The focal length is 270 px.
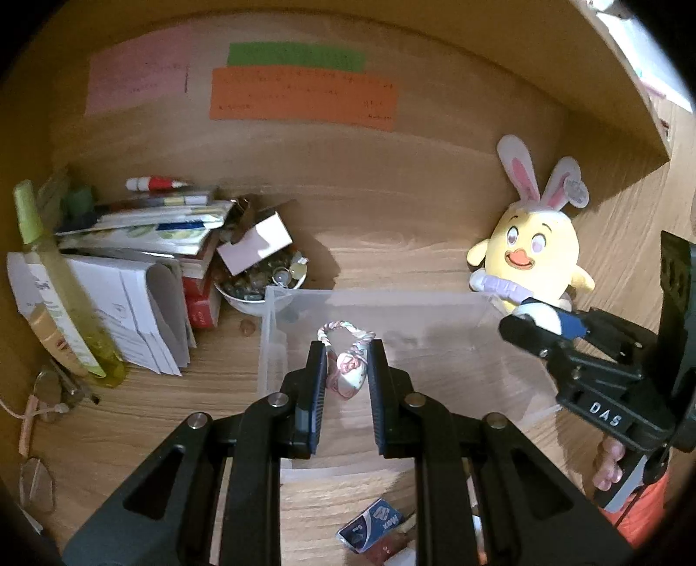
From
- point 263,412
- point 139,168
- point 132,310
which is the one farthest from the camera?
point 139,168

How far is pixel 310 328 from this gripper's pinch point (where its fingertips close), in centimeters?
14.7

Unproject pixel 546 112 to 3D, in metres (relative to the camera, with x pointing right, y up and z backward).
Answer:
(0.321, 0.272, -0.275)

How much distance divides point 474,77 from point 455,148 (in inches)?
4.31

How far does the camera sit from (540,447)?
0.651 feet

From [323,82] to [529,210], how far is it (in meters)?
0.315

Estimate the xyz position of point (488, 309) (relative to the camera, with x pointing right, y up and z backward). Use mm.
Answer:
(173, -35, -294)

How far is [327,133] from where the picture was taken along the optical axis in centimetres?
26.9

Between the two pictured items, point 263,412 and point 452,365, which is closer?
point 263,412

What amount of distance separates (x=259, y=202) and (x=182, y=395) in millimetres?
233

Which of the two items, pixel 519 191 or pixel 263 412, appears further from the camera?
pixel 519 191

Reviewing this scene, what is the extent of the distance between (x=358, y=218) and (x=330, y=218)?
0.037 m

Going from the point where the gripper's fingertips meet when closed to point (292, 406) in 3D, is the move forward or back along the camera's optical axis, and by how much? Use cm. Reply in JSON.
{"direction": "back", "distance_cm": 5.6}

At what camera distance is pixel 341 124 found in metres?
0.265

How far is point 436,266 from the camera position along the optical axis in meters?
0.433

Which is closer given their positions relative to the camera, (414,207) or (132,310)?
(132,310)

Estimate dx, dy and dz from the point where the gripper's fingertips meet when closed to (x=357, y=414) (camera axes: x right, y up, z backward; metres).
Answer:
(0.010, -0.091, -0.100)

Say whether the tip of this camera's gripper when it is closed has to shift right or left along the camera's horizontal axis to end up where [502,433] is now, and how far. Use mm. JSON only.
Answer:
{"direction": "right", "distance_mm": 44}

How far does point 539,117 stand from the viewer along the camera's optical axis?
0.282m

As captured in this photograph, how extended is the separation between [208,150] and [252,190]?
0.074 m

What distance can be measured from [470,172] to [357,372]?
1.122ft

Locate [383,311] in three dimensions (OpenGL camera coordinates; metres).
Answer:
(0.037, -0.031, -0.270)

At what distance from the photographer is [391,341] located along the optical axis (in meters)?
0.306

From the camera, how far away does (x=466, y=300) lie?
0.283 m

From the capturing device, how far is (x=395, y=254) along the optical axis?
397mm

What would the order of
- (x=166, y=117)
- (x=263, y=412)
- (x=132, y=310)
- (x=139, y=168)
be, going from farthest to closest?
(x=139, y=168) → (x=166, y=117) → (x=132, y=310) → (x=263, y=412)

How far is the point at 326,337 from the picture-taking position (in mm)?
126
